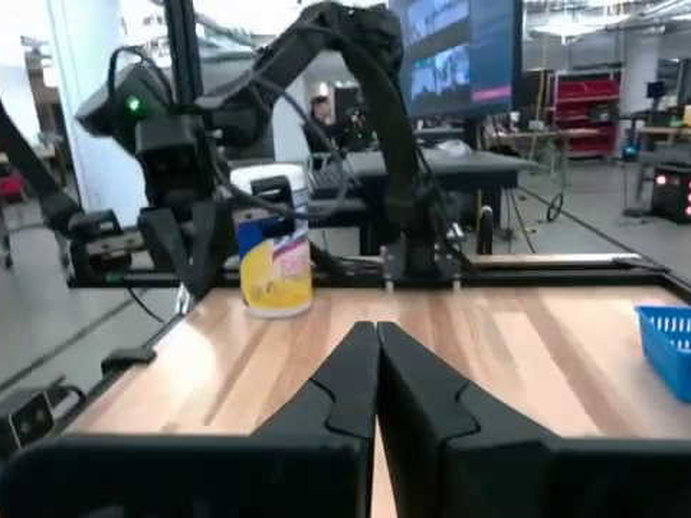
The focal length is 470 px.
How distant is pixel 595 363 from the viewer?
0.521 m

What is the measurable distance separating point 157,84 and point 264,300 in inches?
13.06

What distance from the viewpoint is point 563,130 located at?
5.082 meters

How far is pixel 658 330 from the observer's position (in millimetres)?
479

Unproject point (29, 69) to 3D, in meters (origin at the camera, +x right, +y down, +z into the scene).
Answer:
(-3.244, -1.943, 4.663)

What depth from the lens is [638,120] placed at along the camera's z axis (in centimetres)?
498.6

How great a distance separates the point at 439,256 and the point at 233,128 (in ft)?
1.438

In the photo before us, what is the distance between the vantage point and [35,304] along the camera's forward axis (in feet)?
10.281

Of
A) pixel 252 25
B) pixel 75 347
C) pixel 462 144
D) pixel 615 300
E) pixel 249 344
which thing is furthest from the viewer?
pixel 252 25

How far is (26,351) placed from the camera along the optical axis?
8.057 ft

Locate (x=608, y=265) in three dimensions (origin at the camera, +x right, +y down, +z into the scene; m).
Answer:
(0.436, 0.011, 0.785)

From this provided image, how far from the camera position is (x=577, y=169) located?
17.362ft

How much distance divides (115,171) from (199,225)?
4.455m

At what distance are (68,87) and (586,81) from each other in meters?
5.099

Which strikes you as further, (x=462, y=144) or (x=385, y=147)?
(x=462, y=144)

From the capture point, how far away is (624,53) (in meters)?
4.950

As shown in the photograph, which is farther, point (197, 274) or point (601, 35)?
point (601, 35)
